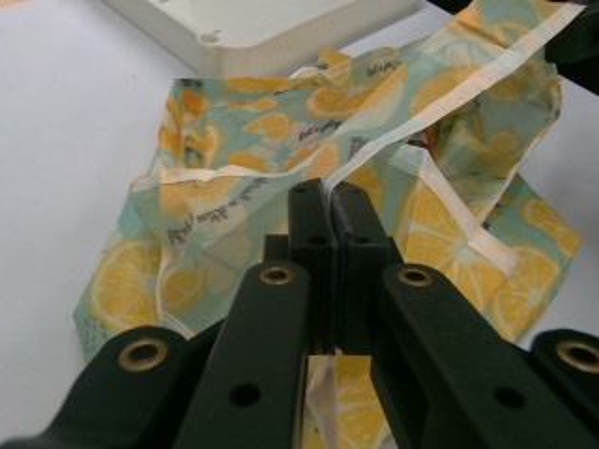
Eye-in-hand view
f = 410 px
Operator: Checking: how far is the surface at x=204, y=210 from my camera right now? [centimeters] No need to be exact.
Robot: 17 cm
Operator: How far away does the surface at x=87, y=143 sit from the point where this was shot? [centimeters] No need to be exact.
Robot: 26 cm
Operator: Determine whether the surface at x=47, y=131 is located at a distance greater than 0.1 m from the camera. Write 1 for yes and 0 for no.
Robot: 1
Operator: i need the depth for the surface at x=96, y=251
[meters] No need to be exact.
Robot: 0.22 m
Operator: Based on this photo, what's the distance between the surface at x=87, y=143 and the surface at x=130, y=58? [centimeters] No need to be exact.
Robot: 10 cm
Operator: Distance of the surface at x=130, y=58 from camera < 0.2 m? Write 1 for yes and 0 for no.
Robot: 0
